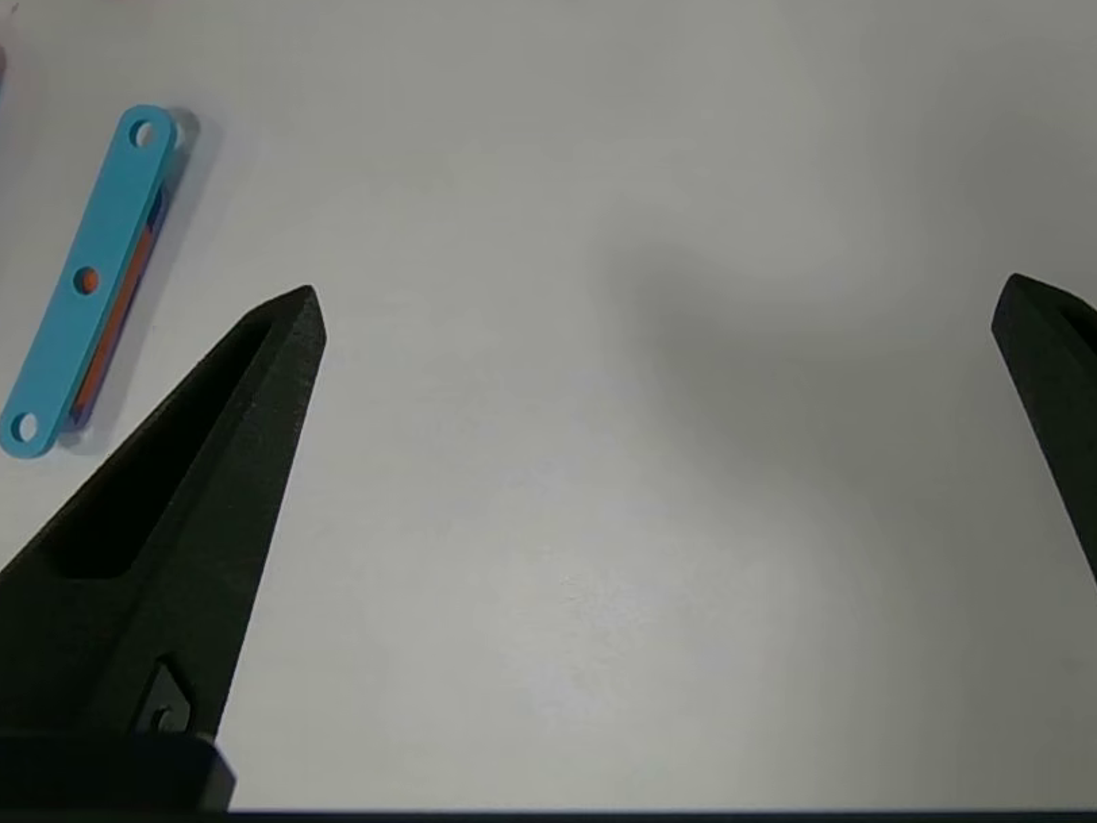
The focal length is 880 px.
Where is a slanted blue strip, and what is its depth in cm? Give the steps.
Location: (131, 176)
Edge pixels: (19, 456), (158, 109)
Apparent size = sqrt((158 - 19)**2 + (456 - 109)**2) = 374 px
Actual size ~ 11.7 cm
Distance from the camera = focal length * actual size / apparent size = 880 * 11.7 / 374 = 27.5 cm
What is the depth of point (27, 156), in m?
0.300
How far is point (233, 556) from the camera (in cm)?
9.4
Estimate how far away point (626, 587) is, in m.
0.247
